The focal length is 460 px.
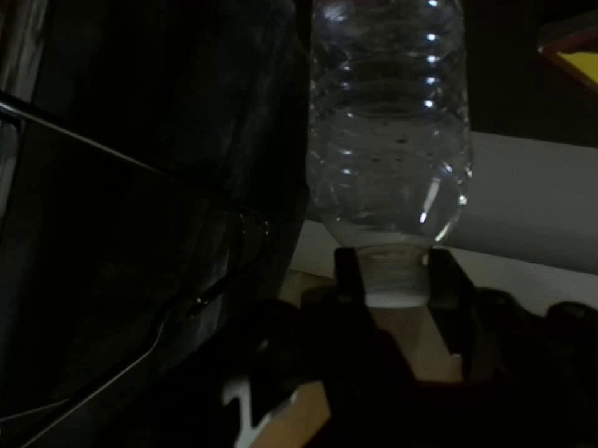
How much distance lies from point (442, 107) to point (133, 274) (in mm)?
217

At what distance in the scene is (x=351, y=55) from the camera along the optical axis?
162 millimetres

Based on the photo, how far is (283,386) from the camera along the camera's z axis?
12.0cm

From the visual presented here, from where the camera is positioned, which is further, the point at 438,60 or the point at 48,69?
the point at 48,69

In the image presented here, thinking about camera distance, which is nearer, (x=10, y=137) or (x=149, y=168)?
(x=10, y=137)

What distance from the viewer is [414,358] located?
67.3 cm

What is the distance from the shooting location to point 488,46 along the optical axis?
419mm

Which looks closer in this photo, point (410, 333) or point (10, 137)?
point (10, 137)

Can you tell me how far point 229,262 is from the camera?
347 millimetres

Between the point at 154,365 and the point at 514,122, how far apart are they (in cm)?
52.3

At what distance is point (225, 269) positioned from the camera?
1.127ft

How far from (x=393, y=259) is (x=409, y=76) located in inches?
2.51

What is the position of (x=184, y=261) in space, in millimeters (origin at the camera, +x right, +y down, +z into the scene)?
(-77, 25, 308)

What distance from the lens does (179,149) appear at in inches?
11.54

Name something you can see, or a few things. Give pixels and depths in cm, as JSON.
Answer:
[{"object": "bottle", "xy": [390, 137], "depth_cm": 15.6}]

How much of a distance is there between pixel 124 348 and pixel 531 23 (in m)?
0.396

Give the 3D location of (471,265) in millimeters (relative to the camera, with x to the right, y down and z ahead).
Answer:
(310, 74, 814)

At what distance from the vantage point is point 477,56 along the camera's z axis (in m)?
0.441
